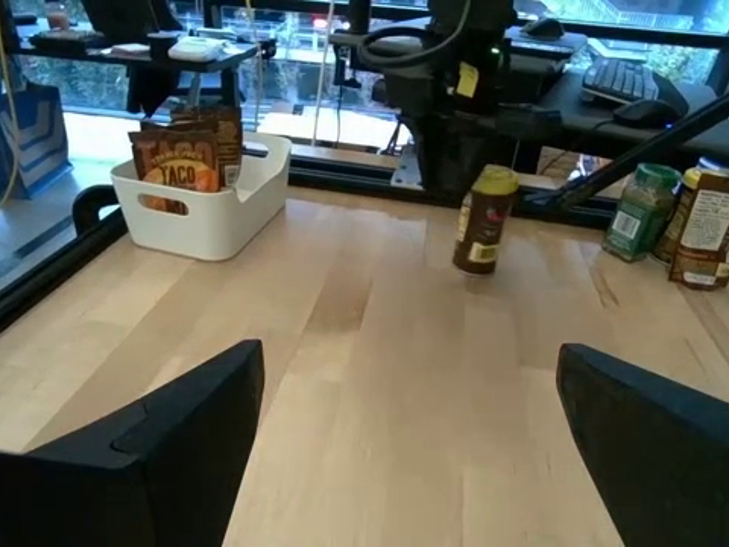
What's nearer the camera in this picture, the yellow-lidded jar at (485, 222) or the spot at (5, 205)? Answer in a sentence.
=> Between the yellow-lidded jar at (485, 222) and the spot at (5, 205), the one that comes first in depth is the yellow-lidded jar at (485, 222).
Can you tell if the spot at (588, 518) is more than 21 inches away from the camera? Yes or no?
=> No
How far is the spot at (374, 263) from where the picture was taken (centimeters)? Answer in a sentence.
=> Looking through the camera, the spot at (374, 263) is about 54.0 centimeters away.
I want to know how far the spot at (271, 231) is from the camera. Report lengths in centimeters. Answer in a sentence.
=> Along the camera's viewing axis, the spot at (271, 231) is 58.2 centimeters out.
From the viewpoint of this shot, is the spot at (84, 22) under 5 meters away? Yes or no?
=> Yes
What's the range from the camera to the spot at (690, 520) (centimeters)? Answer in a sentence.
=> From the viewpoint of this photo, the spot at (690, 520) is 6.9 centimeters away.
